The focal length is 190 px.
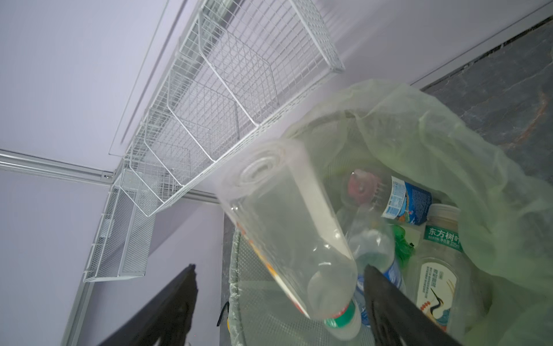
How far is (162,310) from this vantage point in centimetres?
6.7

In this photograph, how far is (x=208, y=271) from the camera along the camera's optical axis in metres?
0.743

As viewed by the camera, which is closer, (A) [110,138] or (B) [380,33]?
(B) [380,33]

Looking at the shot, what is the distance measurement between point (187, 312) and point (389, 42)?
0.438m

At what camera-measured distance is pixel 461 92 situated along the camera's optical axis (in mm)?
353

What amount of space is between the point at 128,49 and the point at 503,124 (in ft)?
2.014

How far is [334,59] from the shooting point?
8.12 inches

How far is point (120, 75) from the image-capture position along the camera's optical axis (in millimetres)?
355

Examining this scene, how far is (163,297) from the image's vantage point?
0.071 metres

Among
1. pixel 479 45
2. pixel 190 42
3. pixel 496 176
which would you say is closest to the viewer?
pixel 496 176

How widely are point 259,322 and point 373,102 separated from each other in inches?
9.65

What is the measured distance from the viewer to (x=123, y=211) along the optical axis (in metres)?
0.580

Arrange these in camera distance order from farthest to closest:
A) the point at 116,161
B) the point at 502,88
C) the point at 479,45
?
the point at 116,161
the point at 479,45
the point at 502,88

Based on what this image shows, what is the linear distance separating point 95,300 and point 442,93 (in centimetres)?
96.3

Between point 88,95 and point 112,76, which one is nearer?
point 112,76

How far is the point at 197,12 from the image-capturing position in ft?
0.852

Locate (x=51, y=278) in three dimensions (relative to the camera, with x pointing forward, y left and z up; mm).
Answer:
(493, 580, -267)

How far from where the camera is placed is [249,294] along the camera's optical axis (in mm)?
236

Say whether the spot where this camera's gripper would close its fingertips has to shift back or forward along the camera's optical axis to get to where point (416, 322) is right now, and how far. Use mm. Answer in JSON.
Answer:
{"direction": "back", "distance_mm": 33}

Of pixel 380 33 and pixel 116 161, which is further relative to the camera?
pixel 116 161

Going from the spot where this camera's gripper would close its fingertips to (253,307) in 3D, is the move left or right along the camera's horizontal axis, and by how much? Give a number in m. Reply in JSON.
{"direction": "left", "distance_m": 0.030}

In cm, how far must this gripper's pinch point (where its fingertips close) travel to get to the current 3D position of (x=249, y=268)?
17.7

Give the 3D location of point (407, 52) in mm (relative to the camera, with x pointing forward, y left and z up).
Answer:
(361, -238, 199)

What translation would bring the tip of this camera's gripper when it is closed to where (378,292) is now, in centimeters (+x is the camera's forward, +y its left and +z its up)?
(-1.4, -4.2, 0.2)

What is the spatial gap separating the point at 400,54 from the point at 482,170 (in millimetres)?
345

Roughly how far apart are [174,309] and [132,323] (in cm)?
1.6

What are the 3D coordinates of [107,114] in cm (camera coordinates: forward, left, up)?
(42.8, 38.1, 10.9)
